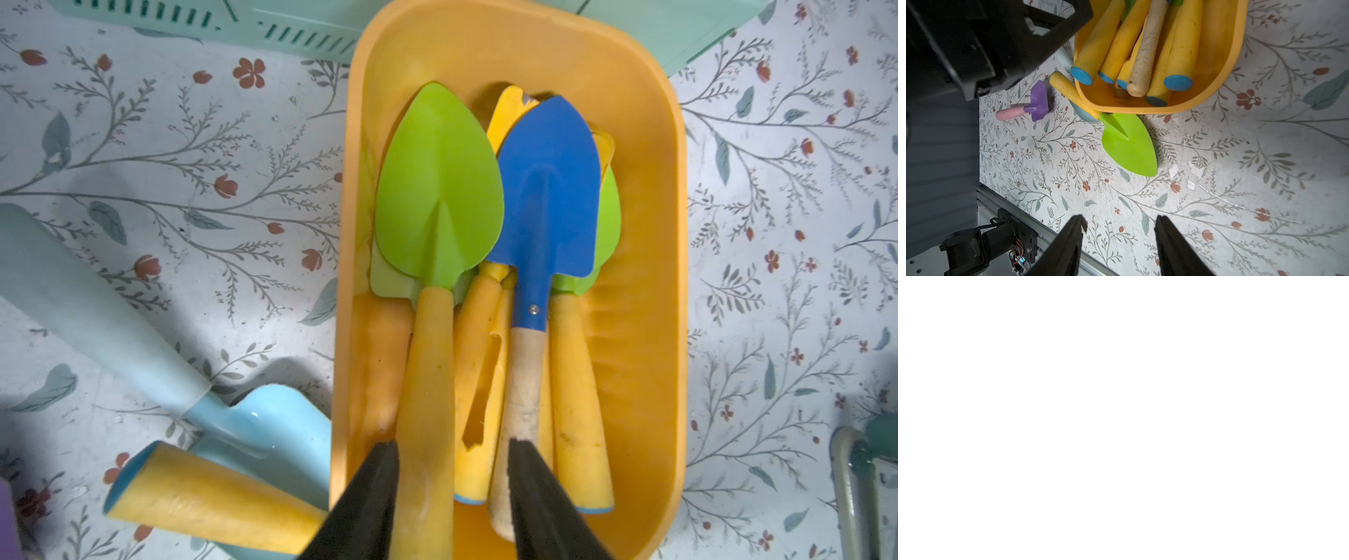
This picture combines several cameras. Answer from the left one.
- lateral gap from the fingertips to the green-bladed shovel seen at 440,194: 0.4cm left
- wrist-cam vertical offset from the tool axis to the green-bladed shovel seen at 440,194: 5.2cm up
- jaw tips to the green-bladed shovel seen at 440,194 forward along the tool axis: 10.1cm
